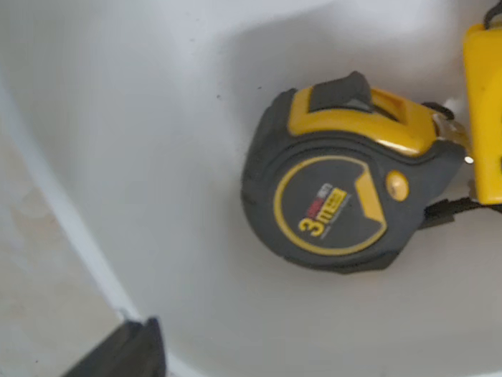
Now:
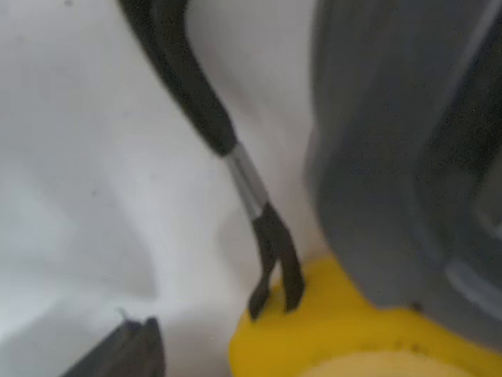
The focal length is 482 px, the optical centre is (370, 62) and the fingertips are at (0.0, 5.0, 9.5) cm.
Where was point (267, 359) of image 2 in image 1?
[495, 43]
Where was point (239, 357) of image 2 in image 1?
[474, 44]
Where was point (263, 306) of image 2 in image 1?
[493, 21]
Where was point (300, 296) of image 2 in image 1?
out of view
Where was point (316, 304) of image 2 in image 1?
out of view
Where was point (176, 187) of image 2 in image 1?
out of view
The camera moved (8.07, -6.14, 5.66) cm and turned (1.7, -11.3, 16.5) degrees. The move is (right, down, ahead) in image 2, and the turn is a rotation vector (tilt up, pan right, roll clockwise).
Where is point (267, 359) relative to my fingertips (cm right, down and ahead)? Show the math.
Match in image 1: (495, 43)
Lens distortion: small
With the camera's turn undone = (495, 43) rotated by (-1.7, 11.3, -16.5) degrees = (592, 5)
Disparity in y = 5 - 359 = -354 px
Pixels from centre = 5 - 62 = -57 px
Depth = (focal length · move down - pixels from centre · move ahead) / disparity = (482 · (-6.14) - (-57) · 5.66) / (-354) = (-2959.48 - (-322.62)) / (-354) = -2636.86 / (-354) = 7.4 cm
Right of the camera ≈ -1.6 cm
Down from the camera ≈ 4.3 cm
Offset = (right, down, depth) - fingertips = (-1.6, 4.3, 7.4) - (0.0, 5.0, 9.5) = (-1.6, -0.7, -2.1) cm
Between the fingers? maybe
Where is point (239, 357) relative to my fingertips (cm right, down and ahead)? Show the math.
Match in image 1: (474, 44)
Lens distortion: small
With the camera's turn undone = (474, 44) rotated by (-1.7, 11.3, -16.5) degrees = (570, 13)
Disparity in y = 13 - 357 = -344 px
Pixels from centre = 13 - 62 = -49 px
Depth = (focal length · move down - pixels from centre · move ahead) / disparity = (482 · (-6.14) - (-49) · 5.66) / (-344) = (-2959.48 - (-277.34)) / (-344) = -2682.14 / (-344) = 7.8 cm
Right of the camera ≈ -2.1 cm
Down from the camera ≈ 4.4 cm
Offset = (right, down, depth) - fingertips = (-2.1, 4.4, 7.8) - (0.0, 5.0, 9.5) = (-2.1, -0.6, -1.7) cm
Between the fingers? maybe
